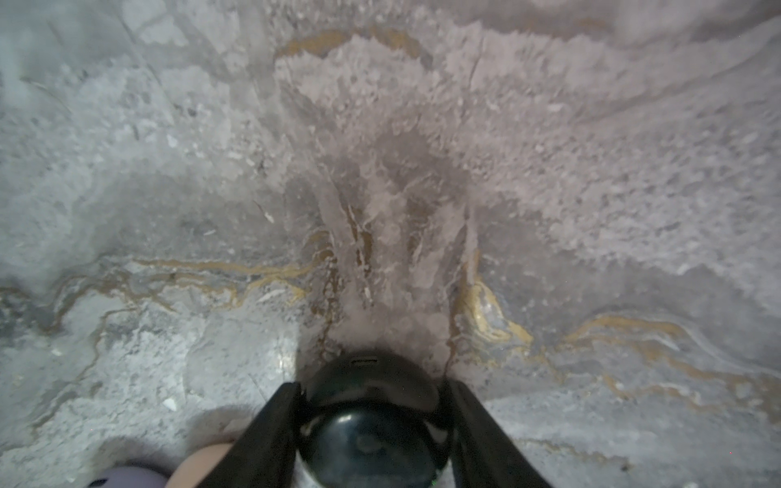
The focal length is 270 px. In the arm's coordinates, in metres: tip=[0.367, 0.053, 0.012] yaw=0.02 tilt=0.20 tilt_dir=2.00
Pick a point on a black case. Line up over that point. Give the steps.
Black case: at (371, 431)
Where the gripper would land: (376, 396)
Offset right in the picture: about 0.000 m
Offset up in the picture: about 0.007 m, ignoring height (the point only appears below the landing spot because of the viewpoint)
Picture right, in the arm's axes = (cos(yaw), sin(yaw)) = (cos(0.02), sin(0.02)) = (1.000, 0.020)
Picture up, in the arm's axes = (-sin(yaw), cos(yaw)) = (-0.020, 1.000)
Move = offset right * picture right + offset up * picture up = 0.000 * (1.000, 0.020) + 0.007 * (-0.020, 1.000) = (0.000, 0.007) m
New position = tip + move = (0.367, 0.053) + (0.000, 0.007) = (0.367, 0.060) m
Distance to move = sqrt(0.000^2 + 0.007^2) = 0.007 m
Lined up before moving (within 0.02 m)? 0.007 < 0.02, so yes
